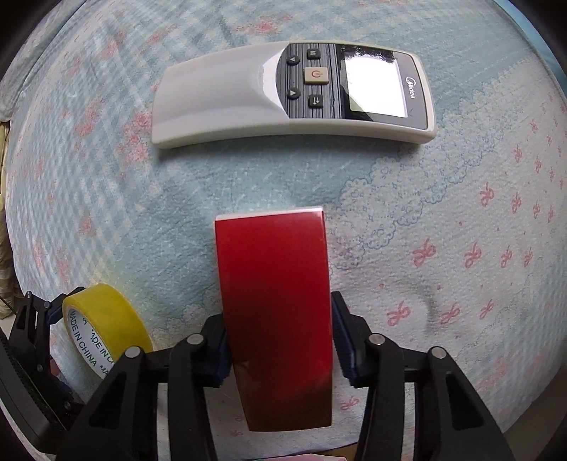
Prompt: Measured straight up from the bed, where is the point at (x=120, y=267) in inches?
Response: 0.0 in

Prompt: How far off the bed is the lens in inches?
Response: 4.3 in

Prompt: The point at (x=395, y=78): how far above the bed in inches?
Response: 0.6 in

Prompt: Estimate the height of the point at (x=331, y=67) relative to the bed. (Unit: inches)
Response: 0.6 in

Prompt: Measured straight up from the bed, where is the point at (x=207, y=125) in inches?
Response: 0.7 in

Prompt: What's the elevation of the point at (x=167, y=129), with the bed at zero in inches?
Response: 0.7 in

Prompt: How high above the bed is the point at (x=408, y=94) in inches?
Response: 0.6 in

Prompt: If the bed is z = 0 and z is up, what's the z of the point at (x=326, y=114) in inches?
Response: 0.6 in

